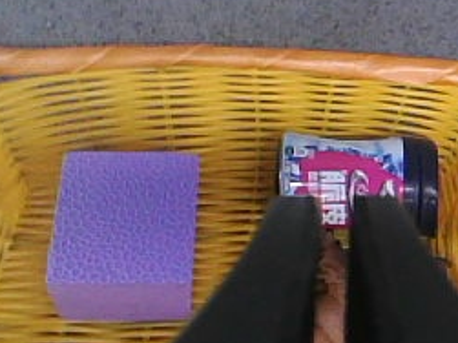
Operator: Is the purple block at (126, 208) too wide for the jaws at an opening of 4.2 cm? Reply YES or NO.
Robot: YES
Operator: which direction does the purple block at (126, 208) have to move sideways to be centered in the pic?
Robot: right
